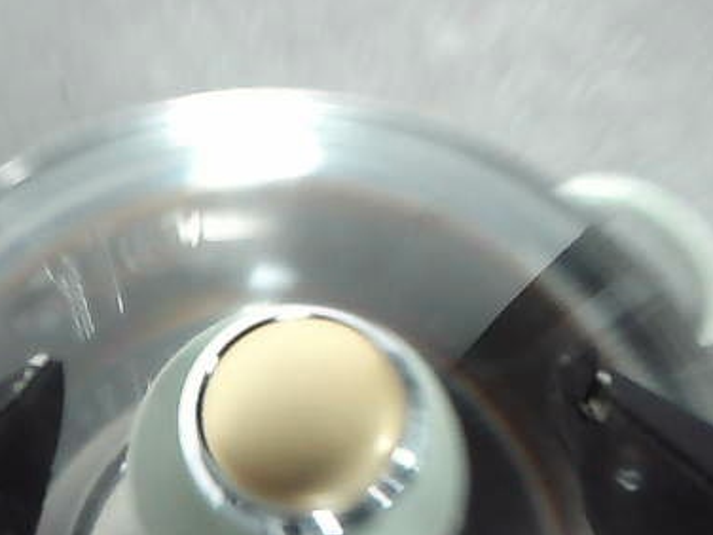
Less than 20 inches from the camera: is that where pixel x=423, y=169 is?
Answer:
Yes
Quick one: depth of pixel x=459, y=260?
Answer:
10.7 inches
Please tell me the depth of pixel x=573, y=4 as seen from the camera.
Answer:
19.3 inches
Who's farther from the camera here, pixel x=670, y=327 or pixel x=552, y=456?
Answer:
Pixel x=552, y=456
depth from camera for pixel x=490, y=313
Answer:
11.0 inches
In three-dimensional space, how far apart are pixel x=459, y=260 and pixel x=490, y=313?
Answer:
0.8 inches
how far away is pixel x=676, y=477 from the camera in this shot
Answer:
4.1 inches
